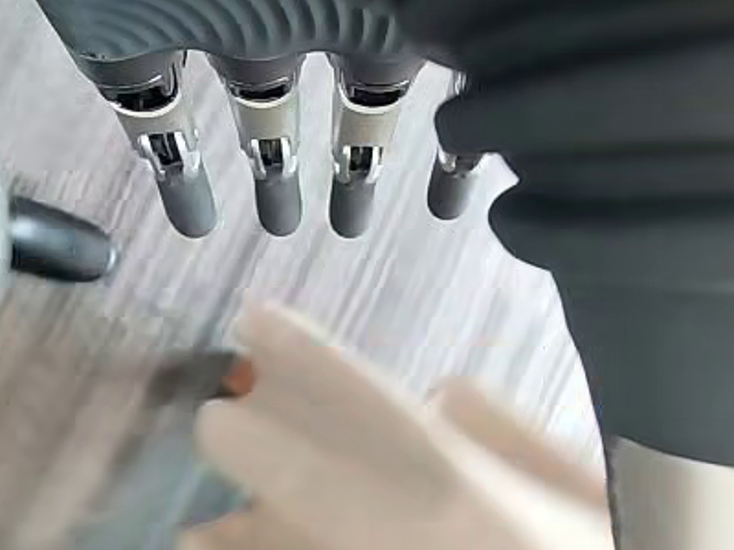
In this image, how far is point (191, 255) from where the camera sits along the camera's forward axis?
57.8cm

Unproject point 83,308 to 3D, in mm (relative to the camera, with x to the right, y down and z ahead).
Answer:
(-282, 34, 533)

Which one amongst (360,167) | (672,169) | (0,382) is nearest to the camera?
(672,169)

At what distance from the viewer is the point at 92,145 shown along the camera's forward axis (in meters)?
0.52

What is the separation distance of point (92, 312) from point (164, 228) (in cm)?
11.1

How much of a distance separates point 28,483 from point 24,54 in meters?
0.40

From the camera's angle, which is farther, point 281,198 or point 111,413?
point 111,413

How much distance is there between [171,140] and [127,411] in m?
0.49

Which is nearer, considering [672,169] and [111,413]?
[672,169]

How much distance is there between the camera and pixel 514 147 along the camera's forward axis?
6.4cm

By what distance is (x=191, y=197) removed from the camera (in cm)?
16.3

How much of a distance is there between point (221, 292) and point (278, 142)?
457mm

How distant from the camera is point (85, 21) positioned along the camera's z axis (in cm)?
9.3

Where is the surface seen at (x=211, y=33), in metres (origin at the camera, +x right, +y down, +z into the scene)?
(-0.025, -0.039, 0.093)

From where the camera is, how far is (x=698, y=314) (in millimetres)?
57

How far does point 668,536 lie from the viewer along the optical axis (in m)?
0.07

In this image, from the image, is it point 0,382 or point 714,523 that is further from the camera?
point 0,382

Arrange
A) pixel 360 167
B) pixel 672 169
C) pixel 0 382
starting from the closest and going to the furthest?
pixel 672 169
pixel 360 167
pixel 0 382

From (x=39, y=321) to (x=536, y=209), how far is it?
56.3cm

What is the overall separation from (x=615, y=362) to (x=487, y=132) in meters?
0.03

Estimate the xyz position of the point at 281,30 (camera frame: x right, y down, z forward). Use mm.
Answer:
(-13, -38, 90)

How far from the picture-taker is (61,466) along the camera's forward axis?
1.703ft

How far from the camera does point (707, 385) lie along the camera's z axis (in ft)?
0.20
